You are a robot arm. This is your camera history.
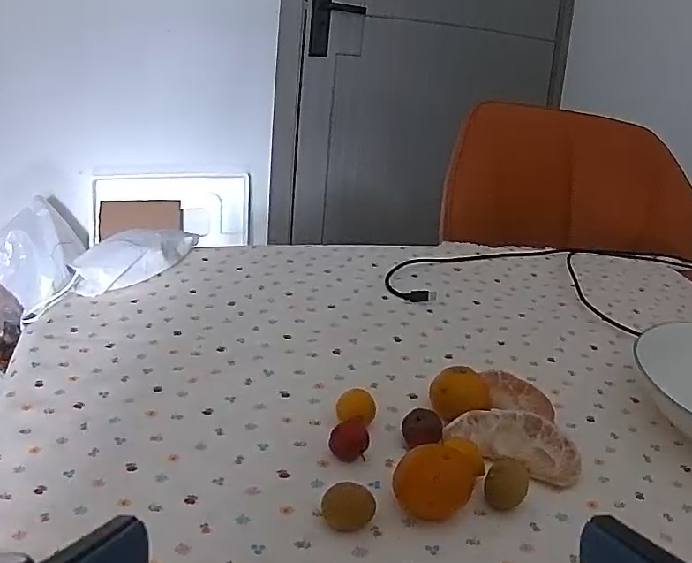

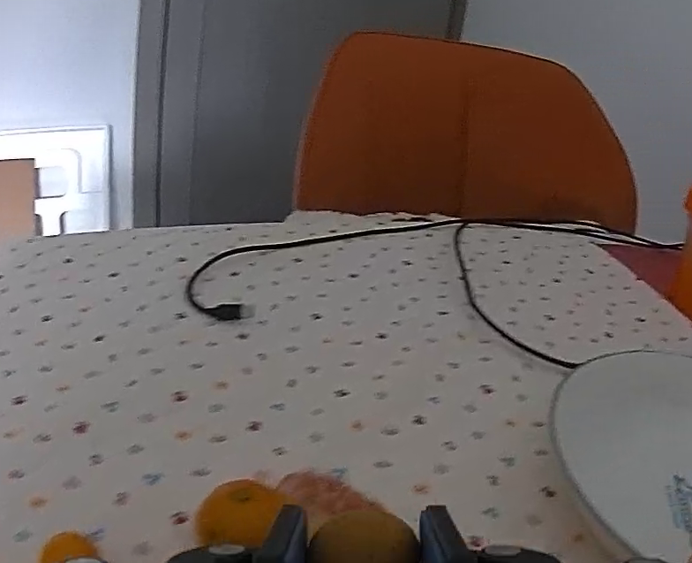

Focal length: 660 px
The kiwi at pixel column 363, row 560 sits 5 in from the camera.
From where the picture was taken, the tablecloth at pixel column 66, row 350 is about 14 in away.
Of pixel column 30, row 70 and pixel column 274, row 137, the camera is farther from pixel column 274, row 137.
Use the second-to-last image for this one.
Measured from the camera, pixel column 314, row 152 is 75 in away.
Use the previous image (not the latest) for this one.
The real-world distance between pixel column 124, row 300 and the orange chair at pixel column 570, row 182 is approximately 29 in.
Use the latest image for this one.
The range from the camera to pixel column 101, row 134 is 62 in.
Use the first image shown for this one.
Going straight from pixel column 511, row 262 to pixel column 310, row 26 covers 50 in.
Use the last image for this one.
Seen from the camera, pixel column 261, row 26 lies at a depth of 63 in.
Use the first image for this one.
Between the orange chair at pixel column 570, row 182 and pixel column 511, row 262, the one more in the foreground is pixel column 511, row 262.
